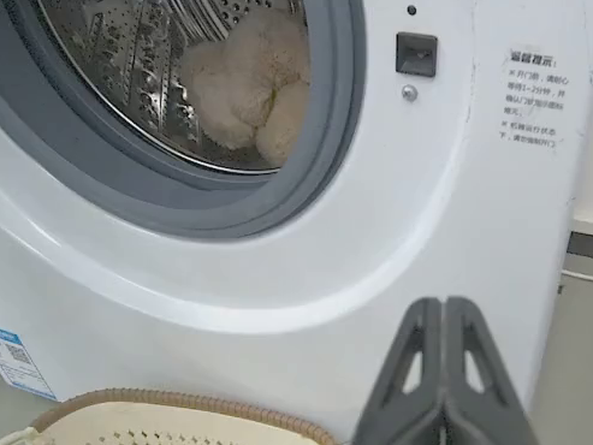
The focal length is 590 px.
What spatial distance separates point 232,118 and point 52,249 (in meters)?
0.226

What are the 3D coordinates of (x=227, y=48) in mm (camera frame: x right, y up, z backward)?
(-70, 188, -691)

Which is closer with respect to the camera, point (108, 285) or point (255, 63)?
point (108, 285)

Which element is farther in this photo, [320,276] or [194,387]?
[194,387]

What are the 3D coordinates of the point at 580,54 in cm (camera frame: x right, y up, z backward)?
(13.0, 7.9, -26.0)

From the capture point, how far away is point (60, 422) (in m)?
0.570

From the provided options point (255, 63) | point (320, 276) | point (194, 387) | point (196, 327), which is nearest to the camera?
point (320, 276)

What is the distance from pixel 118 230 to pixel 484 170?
0.333m

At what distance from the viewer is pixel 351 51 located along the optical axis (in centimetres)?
33.9

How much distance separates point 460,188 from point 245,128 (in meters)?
0.389

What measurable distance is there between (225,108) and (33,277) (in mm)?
254

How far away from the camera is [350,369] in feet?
1.501

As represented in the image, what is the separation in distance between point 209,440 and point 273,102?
35.0cm

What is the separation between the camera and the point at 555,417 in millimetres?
652

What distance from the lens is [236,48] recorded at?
68.3 cm

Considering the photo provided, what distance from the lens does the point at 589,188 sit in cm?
82.8

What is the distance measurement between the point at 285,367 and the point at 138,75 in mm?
363

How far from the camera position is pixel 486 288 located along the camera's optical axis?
352mm

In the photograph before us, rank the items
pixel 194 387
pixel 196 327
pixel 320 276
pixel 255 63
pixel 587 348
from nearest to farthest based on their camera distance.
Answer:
pixel 320 276, pixel 196 327, pixel 194 387, pixel 255 63, pixel 587 348

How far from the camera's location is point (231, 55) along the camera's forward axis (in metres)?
0.684

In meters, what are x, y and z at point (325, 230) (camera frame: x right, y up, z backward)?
(0.020, -0.005, -0.421)

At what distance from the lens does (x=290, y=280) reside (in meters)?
0.464

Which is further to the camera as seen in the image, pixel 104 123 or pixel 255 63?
pixel 255 63
